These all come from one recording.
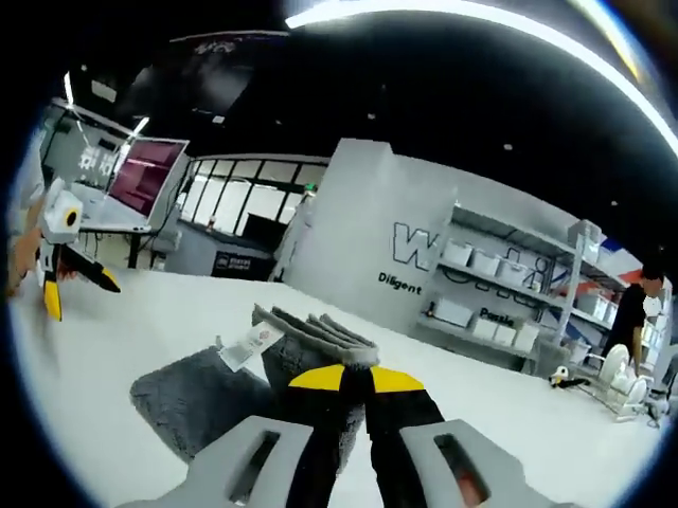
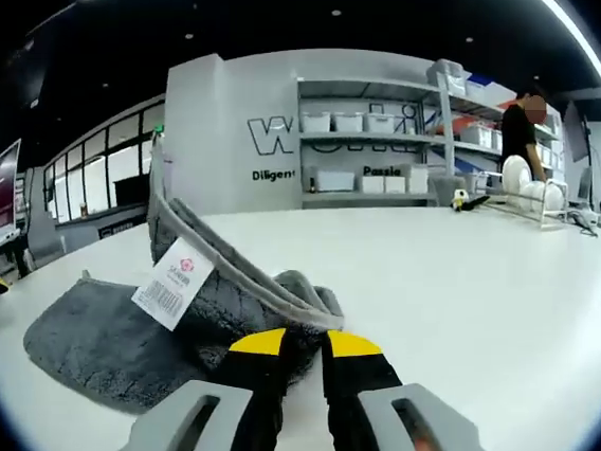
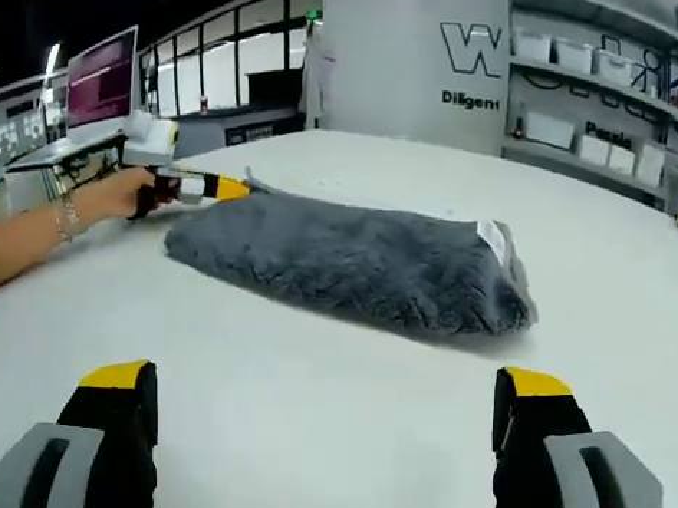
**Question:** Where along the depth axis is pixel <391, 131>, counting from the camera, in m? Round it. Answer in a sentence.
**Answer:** It's about 2.5 m away.

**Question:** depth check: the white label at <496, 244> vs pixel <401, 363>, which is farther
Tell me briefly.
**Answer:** the white label at <496, 244>

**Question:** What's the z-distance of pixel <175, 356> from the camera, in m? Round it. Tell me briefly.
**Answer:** Close to 0.2 m.

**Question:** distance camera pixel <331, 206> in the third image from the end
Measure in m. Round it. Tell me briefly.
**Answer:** 2.8 m or so.

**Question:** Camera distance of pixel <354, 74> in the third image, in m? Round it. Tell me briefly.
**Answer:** About 2.4 m.

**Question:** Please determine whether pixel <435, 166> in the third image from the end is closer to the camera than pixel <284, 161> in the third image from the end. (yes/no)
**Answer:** Yes.

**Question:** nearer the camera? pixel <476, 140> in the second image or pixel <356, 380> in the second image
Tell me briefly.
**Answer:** Looks like pixel <356, 380> in the second image.

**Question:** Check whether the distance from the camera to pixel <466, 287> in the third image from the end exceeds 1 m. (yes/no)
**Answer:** Yes.

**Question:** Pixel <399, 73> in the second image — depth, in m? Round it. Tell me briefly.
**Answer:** Somewhere near 2.2 m.

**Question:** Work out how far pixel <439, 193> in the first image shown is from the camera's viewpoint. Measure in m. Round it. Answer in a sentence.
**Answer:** Pixel <439, 193> in the first image shown sits about 2.5 m away.

